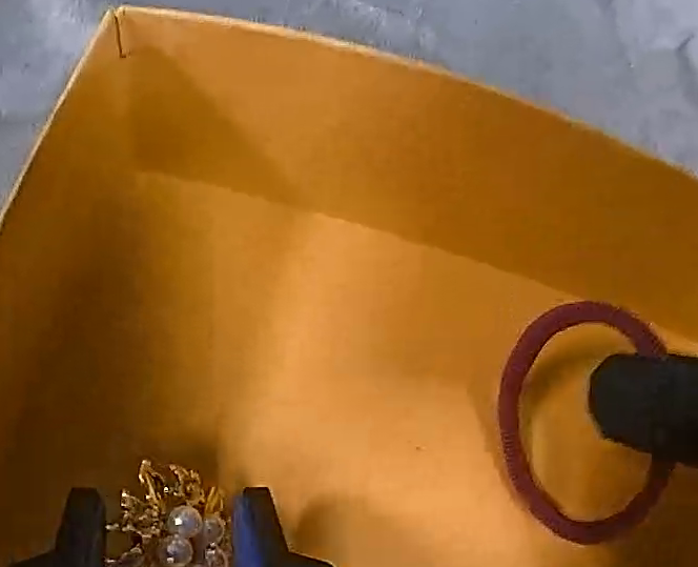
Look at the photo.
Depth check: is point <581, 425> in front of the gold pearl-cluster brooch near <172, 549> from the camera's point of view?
no
